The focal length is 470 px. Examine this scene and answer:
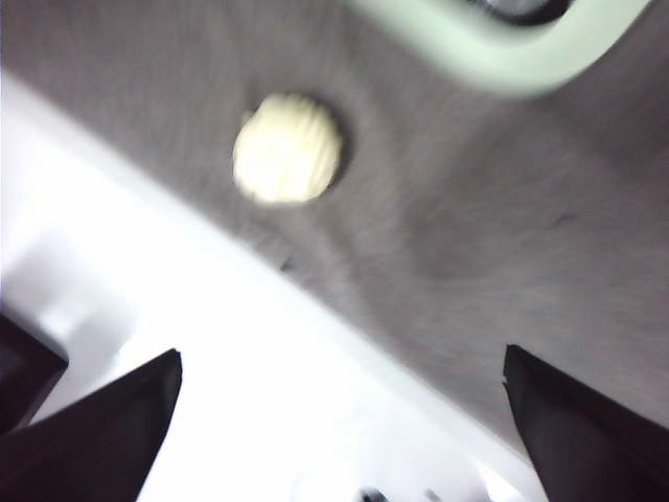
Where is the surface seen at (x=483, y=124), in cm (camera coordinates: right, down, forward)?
(7.9, -7.0, 26.5)

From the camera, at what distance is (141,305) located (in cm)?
29.0

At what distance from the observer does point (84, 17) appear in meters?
0.270

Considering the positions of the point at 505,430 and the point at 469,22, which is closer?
the point at 469,22

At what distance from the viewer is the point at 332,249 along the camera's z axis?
0.918ft

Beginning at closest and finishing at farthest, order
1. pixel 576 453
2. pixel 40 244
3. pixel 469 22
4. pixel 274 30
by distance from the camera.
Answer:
1. pixel 576 453
2. pixel 469 22
3. pixel 274 30
4. pixel 40 244

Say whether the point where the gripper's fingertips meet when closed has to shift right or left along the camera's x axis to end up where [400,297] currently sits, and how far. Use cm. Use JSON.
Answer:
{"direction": "right", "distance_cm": 3.4}

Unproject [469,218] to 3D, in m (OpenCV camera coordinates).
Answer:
(0.073, -0.018, 0.273)

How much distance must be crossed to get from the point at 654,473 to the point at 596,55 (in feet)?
0.636

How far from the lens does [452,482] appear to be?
295 millimetres

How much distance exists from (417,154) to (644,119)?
0.125 meters

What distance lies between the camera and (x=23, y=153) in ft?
0.920

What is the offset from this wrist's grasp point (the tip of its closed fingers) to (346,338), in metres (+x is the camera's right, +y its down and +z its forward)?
(0.001, 0.025, 0.164)

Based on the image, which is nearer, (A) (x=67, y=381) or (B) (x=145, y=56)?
(B) (x=145, y=56)

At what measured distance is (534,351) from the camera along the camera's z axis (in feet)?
0.925

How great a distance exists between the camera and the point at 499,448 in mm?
290

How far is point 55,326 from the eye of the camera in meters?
0.296

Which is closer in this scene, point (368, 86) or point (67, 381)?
point (368, 86)

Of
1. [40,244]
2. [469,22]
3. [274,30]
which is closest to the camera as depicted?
[469,22]

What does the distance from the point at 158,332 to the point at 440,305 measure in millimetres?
174

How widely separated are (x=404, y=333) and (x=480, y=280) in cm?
5.5

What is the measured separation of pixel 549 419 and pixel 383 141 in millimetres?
198

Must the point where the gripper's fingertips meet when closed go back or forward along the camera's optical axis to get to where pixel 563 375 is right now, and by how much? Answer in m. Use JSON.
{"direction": "back", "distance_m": 0.020}

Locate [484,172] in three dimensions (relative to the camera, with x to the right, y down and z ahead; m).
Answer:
(0.081, -0.044, 0.269)

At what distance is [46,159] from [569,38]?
0.287 meters

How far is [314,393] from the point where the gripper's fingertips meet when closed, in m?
0.181

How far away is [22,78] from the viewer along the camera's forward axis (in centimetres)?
27.5
